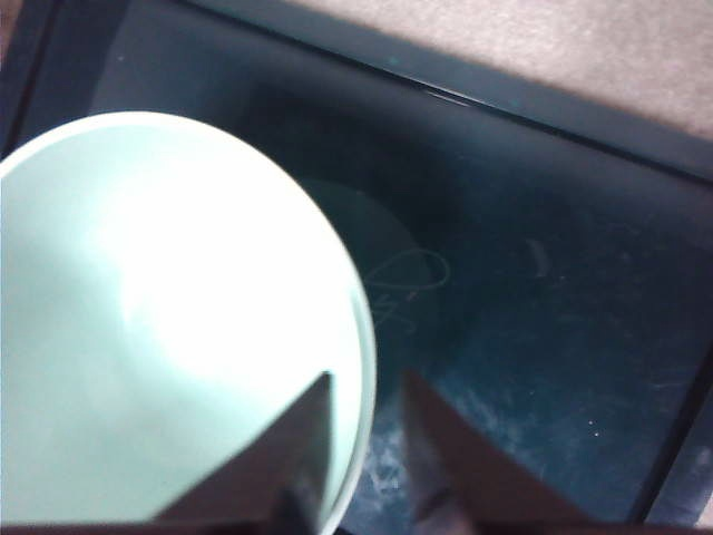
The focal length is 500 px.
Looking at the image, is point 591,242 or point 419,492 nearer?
point 419,492

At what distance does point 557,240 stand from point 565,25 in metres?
0.063

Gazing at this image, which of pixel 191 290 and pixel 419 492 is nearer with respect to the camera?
pixel 419 492

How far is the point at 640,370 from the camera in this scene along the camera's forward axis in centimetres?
14.2

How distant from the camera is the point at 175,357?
0.161m

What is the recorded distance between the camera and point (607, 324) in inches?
5.67

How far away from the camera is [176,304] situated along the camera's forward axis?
16.0cm

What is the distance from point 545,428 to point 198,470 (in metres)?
0.103

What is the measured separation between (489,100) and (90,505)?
16.0cm

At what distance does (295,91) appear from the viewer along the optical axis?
0.163 meters

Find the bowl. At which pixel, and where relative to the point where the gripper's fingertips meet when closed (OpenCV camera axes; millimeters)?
(168, 336), offset (-64, -7, 38)

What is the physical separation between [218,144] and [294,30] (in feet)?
0.229

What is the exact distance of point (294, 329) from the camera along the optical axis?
5.87 inches

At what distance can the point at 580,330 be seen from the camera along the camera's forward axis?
0.146 metres

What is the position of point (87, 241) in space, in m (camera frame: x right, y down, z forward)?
(-0.079, -0.007, 0.144)

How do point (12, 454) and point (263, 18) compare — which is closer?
point (12, 454)

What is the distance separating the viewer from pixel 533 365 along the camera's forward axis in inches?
5.86

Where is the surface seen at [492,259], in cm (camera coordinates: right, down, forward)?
(3.8, -0.2, 15.1)
